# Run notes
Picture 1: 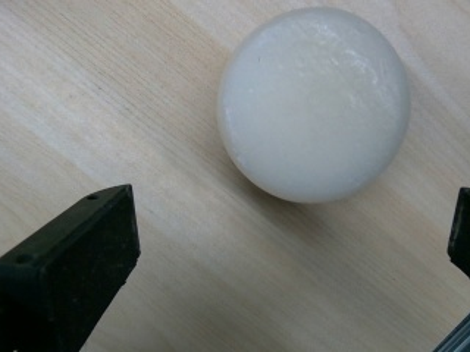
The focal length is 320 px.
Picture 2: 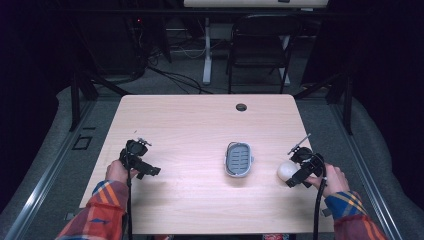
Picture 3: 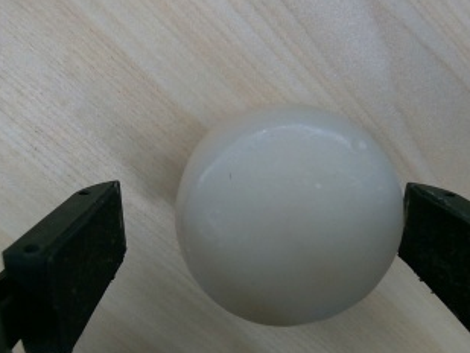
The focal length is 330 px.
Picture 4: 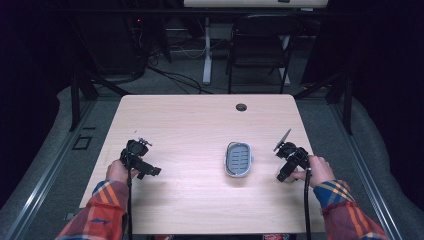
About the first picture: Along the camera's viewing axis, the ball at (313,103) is 10.2 cm out.
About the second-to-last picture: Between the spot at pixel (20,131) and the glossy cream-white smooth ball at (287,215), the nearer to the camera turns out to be the glossy cream-white smooth ball at (287,215).
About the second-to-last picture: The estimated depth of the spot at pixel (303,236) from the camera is 9.4 cm.
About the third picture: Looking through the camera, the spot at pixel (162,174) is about 12.4 cm away.
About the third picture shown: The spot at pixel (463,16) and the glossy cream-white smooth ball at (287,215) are 9.6 cm apart.
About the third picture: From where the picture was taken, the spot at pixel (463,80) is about 11.8 cm away.
